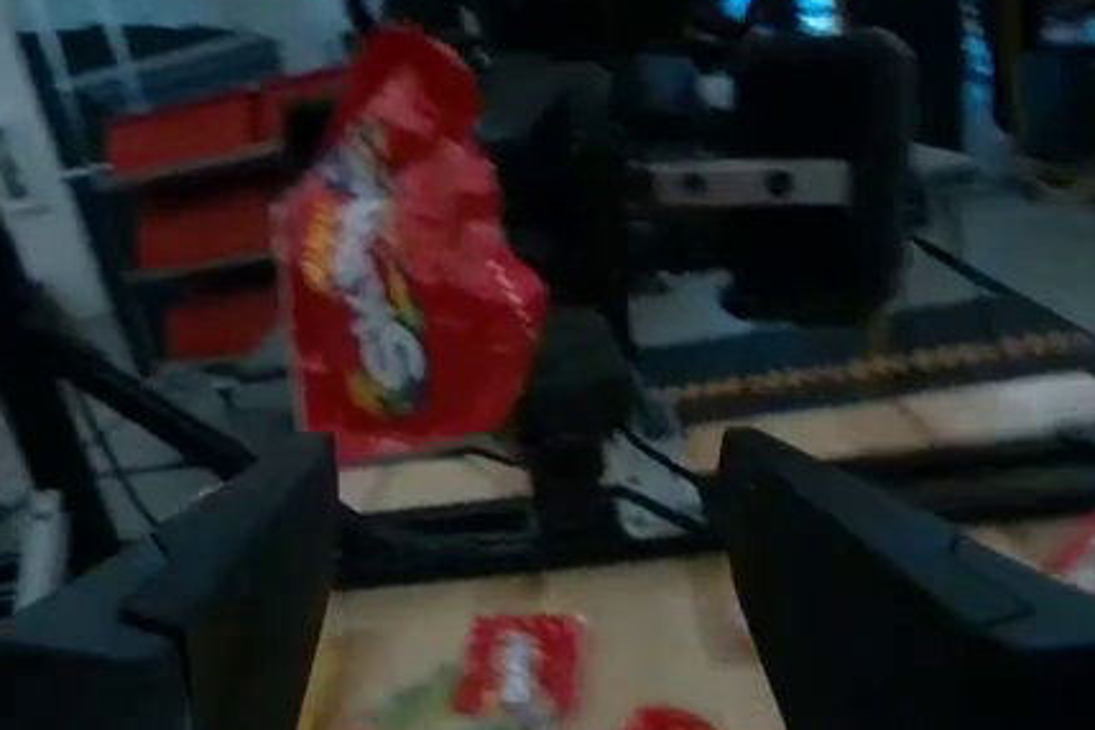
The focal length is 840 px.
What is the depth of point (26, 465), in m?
0.593
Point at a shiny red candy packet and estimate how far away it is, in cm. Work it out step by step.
Position in the image: (414, 302)
Endpoints: (374, 33), (435, 440)
Size in pixels = √((435 - 374)² + (440 - 33)²) = 412 px
Physical size ≈ 7.4 cm
Depth = focal length × physical size / size in pixels = 840 × 7.4 / 412 = 15.1 cm
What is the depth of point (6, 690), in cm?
4.1
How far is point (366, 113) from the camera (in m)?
0.149
